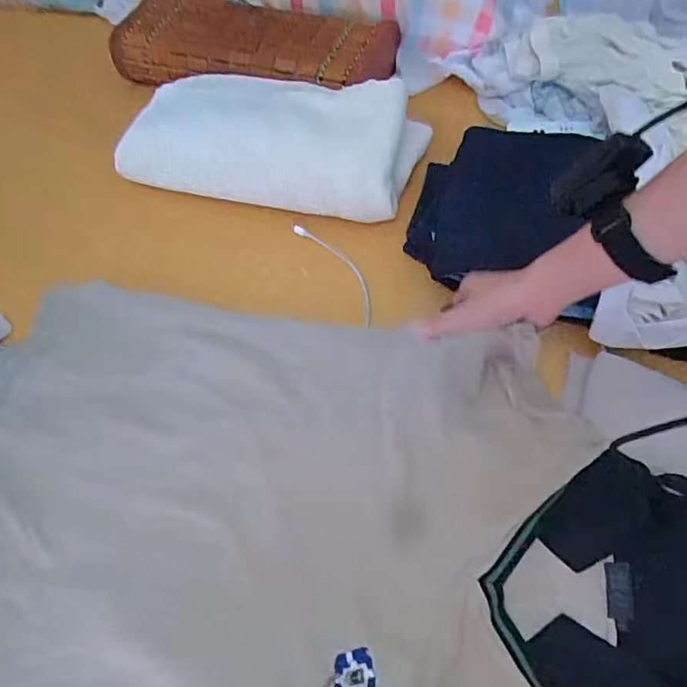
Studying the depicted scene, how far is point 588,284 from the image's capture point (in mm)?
400

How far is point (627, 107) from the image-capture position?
67.0cm

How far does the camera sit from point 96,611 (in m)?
0.483

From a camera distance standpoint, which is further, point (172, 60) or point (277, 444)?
point (172, 60)

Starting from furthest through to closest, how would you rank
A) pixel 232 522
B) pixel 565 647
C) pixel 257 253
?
pixel 257 253 > pixel 232 522 > pixel 565 647

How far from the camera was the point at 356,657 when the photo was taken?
44.2cm

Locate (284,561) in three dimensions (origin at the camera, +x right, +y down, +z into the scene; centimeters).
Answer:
(-4.8, 18.4, 48.4)

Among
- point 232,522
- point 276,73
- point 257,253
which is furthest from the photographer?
point 276,73

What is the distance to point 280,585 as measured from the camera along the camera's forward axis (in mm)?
474

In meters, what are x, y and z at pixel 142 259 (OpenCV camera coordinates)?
(-0.229, -0.097, 0.655)

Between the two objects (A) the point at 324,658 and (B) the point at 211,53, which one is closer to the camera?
(A) the point at 324,658

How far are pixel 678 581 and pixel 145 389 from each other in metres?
0.500

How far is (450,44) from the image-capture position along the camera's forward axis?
0.756m

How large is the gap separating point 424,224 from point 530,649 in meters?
0.410

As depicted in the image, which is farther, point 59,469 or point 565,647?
point 59,469

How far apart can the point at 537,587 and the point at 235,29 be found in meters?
0.741

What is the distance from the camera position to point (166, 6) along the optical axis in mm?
786

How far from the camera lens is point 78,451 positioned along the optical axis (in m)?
0.550

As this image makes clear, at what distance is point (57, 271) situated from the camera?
655 millimetres

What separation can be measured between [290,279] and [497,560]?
36.2cm

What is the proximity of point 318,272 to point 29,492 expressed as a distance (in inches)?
13.71

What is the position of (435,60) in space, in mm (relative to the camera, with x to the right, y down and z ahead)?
(130, -398, 755)

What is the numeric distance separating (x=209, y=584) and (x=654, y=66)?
2.631ft
